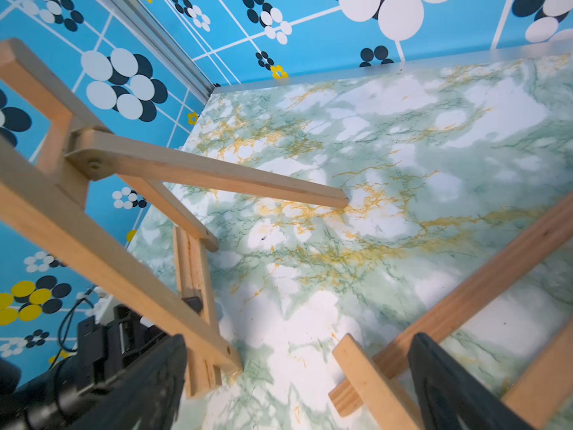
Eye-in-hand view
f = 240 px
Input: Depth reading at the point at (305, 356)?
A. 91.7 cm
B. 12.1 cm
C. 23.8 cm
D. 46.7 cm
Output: C. 23.8 cm
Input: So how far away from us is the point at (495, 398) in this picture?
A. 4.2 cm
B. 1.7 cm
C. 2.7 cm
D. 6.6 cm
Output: D. 6.6 cm
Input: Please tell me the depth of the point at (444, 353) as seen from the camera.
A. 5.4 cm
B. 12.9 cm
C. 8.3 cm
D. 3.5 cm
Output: C. 8.3 cm
